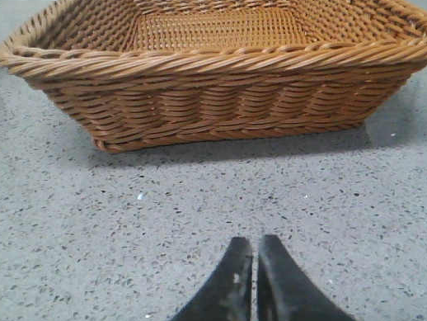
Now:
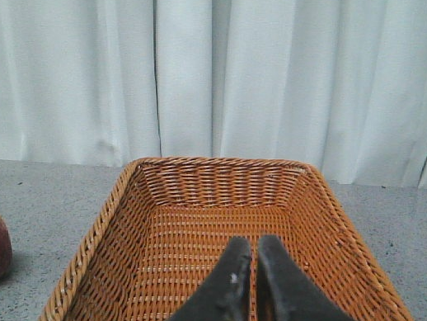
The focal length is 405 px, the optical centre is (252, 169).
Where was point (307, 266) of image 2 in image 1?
[317, 41]
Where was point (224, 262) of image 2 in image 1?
on the gripper
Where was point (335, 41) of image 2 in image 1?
out of view
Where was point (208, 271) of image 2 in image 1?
[205, 53]
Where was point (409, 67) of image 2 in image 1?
out of view
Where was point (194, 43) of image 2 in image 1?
out of view
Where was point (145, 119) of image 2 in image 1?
out of view
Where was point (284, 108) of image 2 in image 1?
out of view
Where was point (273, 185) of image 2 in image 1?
out of view
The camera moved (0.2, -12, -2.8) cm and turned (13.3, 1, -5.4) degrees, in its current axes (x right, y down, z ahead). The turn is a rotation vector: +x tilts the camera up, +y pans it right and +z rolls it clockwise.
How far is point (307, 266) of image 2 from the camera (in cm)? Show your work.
In image 1: (317, 41)
Lens distortion: small
Without the rotation = (317, 41) rotated by (-13.3, -1, 5.4) degrees = (314, 145)
Parallax in y = 145 − 266 = -121 px
Pixels from centre = 145 − 169 = -24 px
Depth = (focal length × move down − pixels from centre × move ahead) ÷ parallax = (405 × (-12) − (-24) × (-2.8)) ÷ (-121) = (-4860 − 67.2) ÷ (-121) = -4927.2 ÷ (-121) = 40.7 cm
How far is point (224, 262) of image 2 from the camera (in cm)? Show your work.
In image 1: it moves with the camera, so can't triangulate
Depth ≈ 9.1 cm
